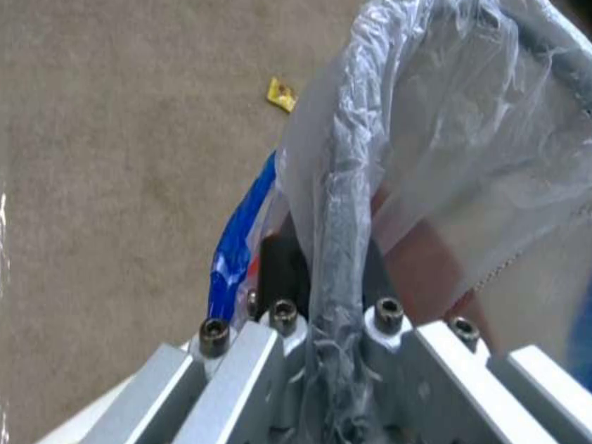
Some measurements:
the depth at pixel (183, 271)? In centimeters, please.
about 50.9 centimeters
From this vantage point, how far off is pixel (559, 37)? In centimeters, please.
about 13.7 centimeters
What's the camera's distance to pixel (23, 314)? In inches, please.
about 15.9 inches
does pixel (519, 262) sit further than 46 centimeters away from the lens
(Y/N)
N
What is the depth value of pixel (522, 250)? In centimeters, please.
about 19.2 centimeters
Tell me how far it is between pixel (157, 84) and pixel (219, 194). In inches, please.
about 8.3 inches
